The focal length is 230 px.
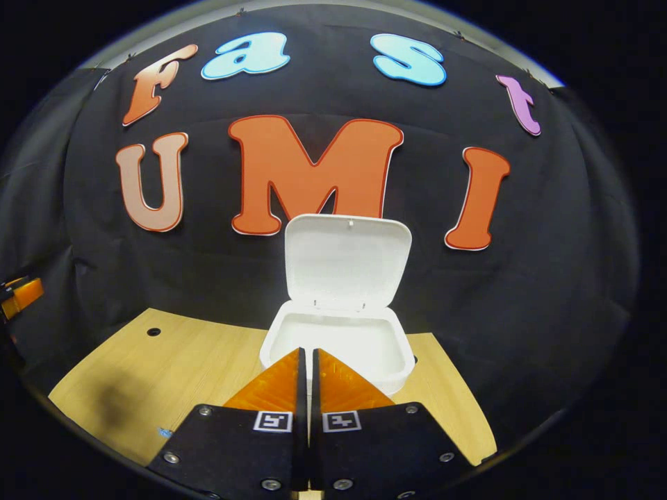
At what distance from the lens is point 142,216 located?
428mm

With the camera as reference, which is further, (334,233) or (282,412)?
(334,233)

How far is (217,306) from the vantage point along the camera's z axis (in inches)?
22.72

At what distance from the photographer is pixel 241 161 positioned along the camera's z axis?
1.280ft

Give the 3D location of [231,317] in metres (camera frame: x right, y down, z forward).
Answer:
(-0.306, 0.232, 0.595)

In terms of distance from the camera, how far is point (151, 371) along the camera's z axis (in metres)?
0.334

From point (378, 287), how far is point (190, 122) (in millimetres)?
555

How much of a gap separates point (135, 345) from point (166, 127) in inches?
26.99

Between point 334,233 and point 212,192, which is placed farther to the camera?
point 212,192

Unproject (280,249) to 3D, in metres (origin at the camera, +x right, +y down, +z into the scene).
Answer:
(-0.118, -0.001, 0.485)

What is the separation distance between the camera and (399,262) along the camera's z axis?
36.1 cm

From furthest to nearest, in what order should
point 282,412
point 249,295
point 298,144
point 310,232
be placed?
point 249,295 → point 298,144 → point 310,232 → point 282,412

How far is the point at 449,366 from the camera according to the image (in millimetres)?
508

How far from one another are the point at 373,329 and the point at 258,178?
15.58 inches

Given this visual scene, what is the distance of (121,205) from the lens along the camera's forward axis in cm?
40.1

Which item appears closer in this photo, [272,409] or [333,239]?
[272,409]

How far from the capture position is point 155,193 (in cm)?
40.5

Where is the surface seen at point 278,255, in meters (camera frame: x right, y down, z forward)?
(-0.124, 0.013, 0.492)

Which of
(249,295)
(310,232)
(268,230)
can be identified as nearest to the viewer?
(310,232)

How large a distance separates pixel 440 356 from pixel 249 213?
0.694 meters

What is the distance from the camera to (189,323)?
57.8cm

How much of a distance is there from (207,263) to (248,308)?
187 mm

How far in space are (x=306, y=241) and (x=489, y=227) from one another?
46.7 cm
